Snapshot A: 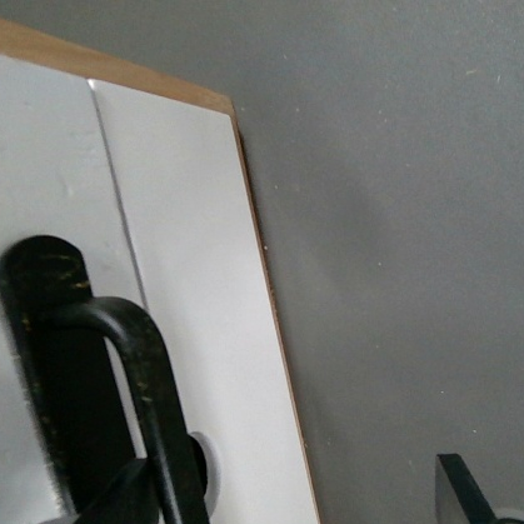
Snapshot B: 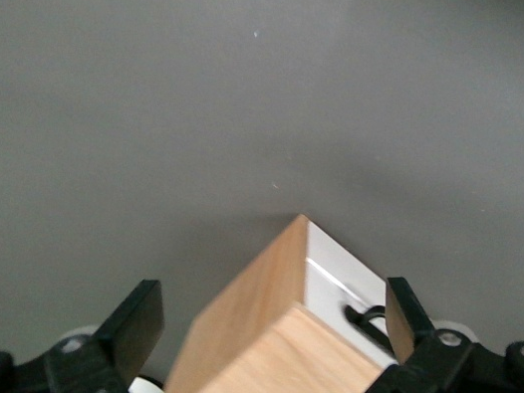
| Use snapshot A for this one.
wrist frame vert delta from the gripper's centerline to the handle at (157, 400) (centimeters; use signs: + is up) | +3.9 |
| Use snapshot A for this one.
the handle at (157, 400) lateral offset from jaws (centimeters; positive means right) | -3.6 |
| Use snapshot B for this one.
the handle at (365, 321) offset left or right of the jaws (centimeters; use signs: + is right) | +8.0 |
